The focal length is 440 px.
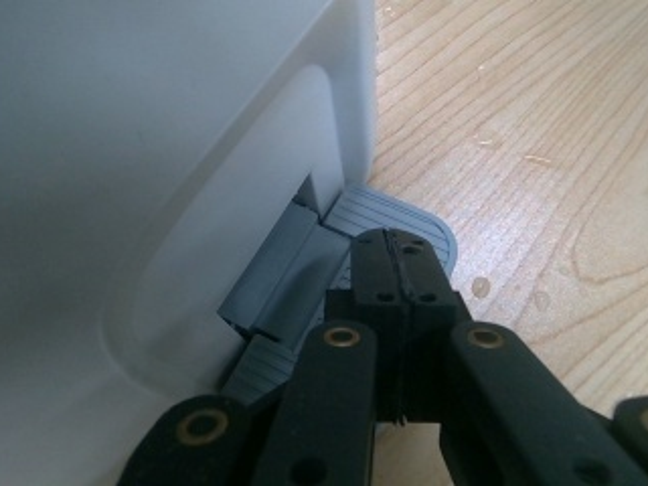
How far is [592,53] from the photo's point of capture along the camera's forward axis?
15.9 centimetres

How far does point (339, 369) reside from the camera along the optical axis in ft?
0.205

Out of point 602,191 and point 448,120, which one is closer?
point 602,191

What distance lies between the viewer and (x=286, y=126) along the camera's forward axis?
0.275ft

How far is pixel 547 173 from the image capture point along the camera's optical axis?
0.136 m

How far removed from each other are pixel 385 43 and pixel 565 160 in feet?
0.277

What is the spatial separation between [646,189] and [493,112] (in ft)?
0.177

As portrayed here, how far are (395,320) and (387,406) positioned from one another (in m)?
0.017

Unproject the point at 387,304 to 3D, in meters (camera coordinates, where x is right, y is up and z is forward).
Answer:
(0.011, -0.011, 0.076)

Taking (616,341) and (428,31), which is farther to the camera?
(428,31)

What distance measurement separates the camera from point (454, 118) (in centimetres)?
15.2

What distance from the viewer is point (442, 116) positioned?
0.153 meters

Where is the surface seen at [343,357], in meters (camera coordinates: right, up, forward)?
(0.003, -0.017, 0.065)

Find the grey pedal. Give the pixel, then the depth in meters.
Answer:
(389, 217), 0.117 meters

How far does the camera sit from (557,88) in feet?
0.502

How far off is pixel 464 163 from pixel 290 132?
0.077m

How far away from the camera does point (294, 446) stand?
5.0 cm

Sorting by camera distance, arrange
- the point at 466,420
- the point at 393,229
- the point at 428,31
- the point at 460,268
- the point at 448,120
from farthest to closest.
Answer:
the point at 428,31 > the point at 448,120 > the point at 460,268 > the point at 393,229 > the point at 466,420
